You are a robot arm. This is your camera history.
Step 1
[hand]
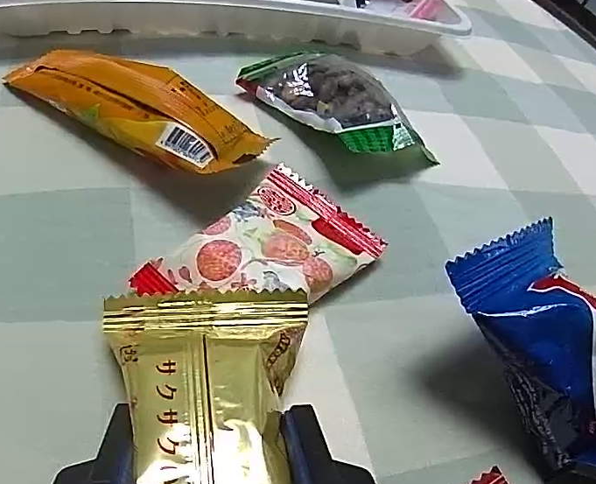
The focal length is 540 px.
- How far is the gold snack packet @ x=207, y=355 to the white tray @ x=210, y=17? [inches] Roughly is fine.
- About 7 inches.
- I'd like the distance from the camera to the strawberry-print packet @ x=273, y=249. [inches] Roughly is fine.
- 6 inches.
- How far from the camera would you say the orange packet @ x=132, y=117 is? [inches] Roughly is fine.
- Around 7 inches.
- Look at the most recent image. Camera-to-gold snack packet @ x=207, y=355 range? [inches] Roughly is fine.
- Its depth is about 5 inches.
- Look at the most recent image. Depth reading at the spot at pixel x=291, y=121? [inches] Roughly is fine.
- The camera is 9 inches from the spot at pixel x=291, y=121.
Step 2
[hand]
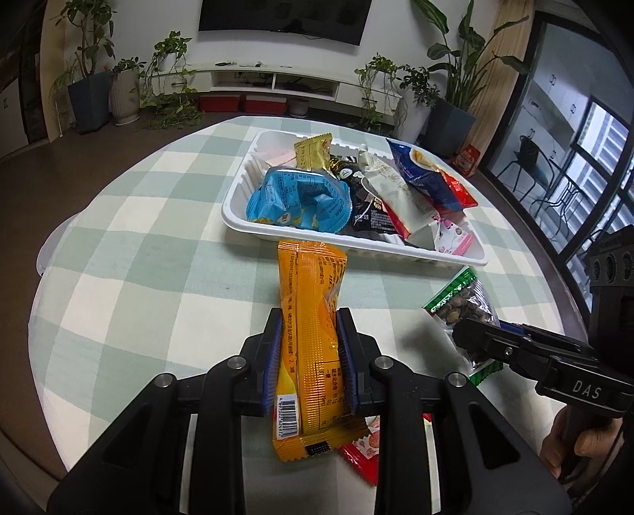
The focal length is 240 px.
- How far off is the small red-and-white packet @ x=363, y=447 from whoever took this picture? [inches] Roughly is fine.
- Close to 4 inches.
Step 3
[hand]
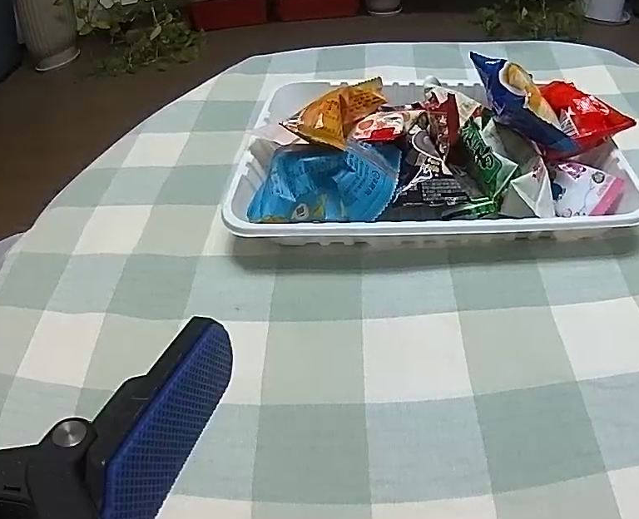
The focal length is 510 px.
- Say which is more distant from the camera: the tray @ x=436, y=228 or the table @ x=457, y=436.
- Farther: the tray
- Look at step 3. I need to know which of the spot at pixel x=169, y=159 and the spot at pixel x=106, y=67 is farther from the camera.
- The spot at pixel x=106, y=67 lies farther out.
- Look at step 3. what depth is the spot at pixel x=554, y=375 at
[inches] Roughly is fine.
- 9 inches, roughly.
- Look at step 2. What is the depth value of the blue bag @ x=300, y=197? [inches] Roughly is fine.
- Somewhere near 7 inches.
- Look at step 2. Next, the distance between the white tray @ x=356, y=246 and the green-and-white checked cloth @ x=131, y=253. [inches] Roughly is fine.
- Straight line: 8 inches.
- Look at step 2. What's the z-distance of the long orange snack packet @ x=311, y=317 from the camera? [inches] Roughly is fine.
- Its depth is about 4 inches.
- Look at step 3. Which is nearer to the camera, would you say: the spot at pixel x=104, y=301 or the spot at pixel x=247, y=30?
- Looks like the spot at pixel x=104, y=301.
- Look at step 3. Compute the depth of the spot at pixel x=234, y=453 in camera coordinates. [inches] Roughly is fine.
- 9 inches.
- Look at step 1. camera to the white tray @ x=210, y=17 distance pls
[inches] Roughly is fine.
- 9 inches or so.
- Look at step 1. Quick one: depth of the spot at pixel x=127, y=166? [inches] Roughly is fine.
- 7 inches from the camera.
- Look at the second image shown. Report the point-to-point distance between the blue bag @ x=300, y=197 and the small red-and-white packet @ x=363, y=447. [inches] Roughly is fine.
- It's about 7 inches.
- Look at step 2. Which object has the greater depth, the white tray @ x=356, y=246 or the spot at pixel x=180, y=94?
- It would be the spot at pixel x=180, y=94.
